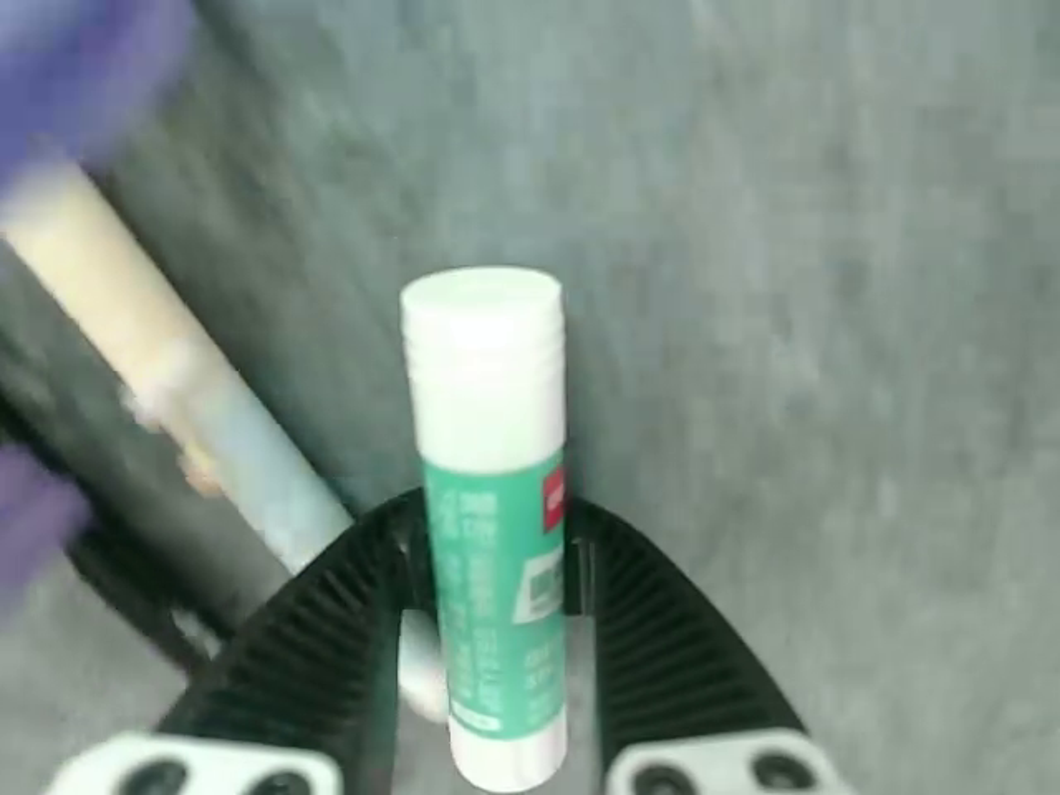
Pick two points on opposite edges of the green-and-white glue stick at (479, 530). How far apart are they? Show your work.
True span ≈ 2.0 cm
Opposite edges: (429, 535), (564, 524)
Apparent span = √((564 − 429)² + (535 − 524)²) = 135 px
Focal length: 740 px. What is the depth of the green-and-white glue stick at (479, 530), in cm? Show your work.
Depth = focal length × true span / apparent span = 740 × 2.0 / 135 = 11.0 cm
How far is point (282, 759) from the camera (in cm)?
7.4
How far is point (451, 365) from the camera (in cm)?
9.1
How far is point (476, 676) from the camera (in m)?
0.117
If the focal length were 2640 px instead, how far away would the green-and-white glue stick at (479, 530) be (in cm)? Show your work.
Depth = focal length × true span / apparent span = 2640 × 2.0 / 135 = 39.1 cm
